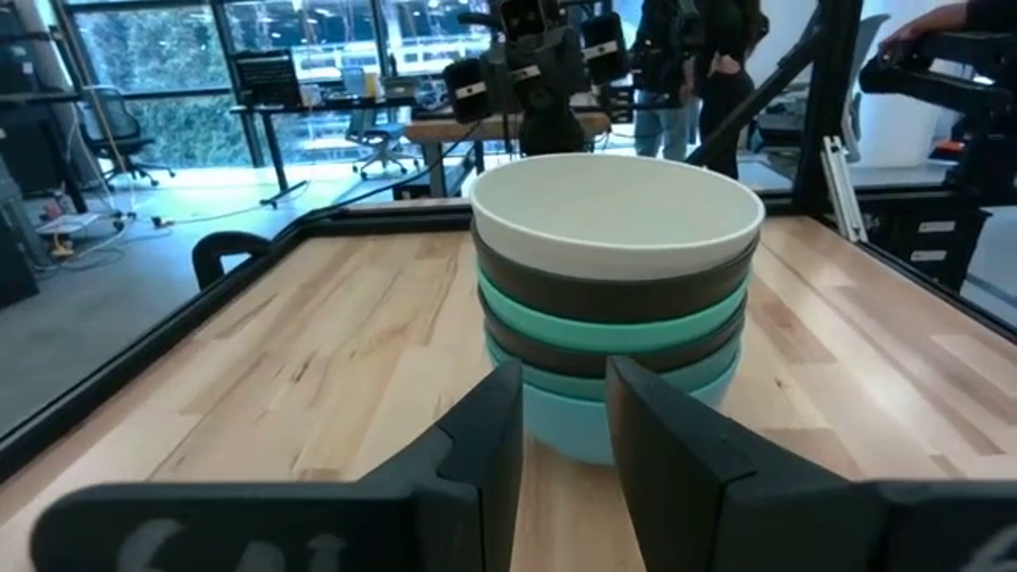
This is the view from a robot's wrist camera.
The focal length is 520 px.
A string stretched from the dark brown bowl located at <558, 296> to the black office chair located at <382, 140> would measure 202.3 in.
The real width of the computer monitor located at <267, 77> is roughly 19.0 in.
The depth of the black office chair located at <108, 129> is 175.0 in.
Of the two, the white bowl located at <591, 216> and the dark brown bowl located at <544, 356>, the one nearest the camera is the dark brown bowl.
